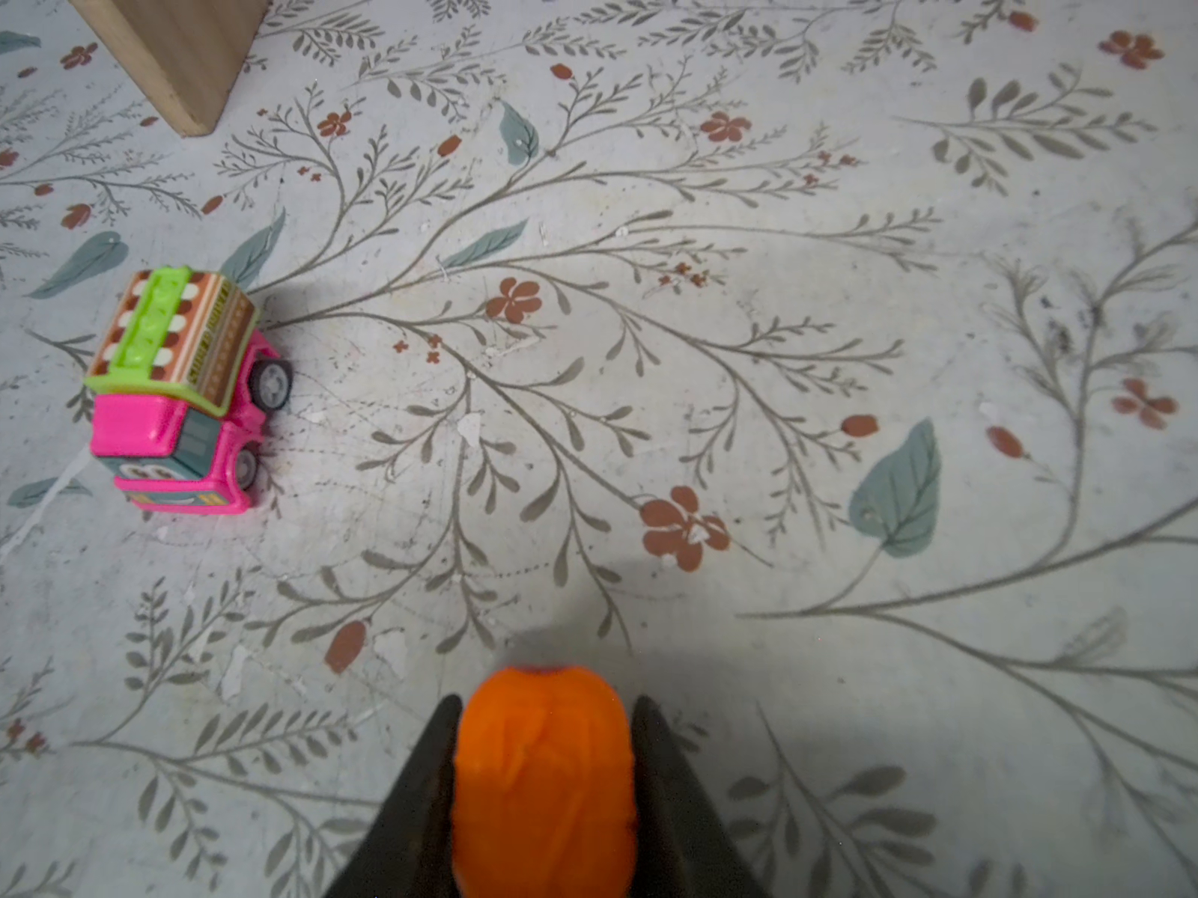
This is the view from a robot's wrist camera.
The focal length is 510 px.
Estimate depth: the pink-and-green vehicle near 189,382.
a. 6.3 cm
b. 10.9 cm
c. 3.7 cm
b. 10.9 cm
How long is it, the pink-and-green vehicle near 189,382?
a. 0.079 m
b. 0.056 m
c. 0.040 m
b. 0.056 m
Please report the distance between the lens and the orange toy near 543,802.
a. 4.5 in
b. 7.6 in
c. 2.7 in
c. 2.7 in
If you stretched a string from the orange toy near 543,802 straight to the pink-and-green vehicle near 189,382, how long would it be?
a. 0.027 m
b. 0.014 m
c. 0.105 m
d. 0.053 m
c. 0.105 m
